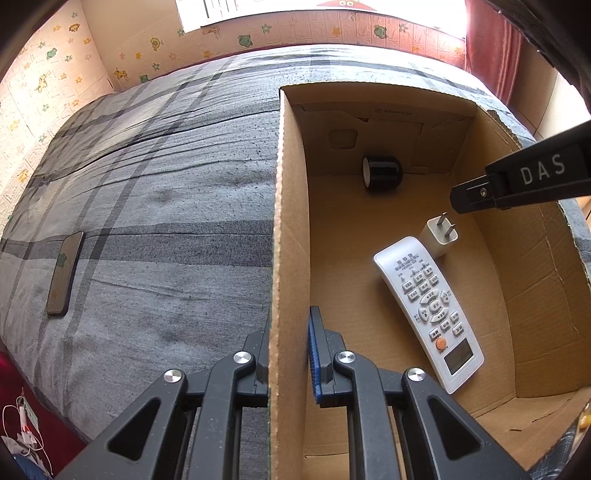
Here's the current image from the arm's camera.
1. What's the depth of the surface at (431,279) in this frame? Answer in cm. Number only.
15.5
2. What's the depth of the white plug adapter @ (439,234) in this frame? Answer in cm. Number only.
16.6
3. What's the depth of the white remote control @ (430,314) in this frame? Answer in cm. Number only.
14.5
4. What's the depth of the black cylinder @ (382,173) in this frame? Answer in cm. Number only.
20.8
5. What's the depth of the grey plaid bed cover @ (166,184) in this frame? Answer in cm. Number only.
28.3
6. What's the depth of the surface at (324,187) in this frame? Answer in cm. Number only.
23.9
